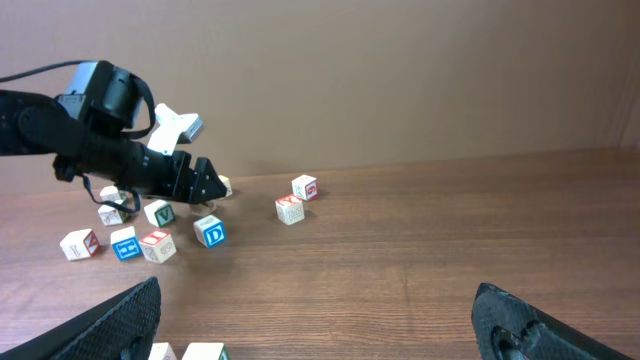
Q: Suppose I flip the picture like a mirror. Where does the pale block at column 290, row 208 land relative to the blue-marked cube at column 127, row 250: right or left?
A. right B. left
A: B.
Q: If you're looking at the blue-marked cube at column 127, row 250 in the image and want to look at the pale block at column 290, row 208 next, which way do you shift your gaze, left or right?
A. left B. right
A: B.
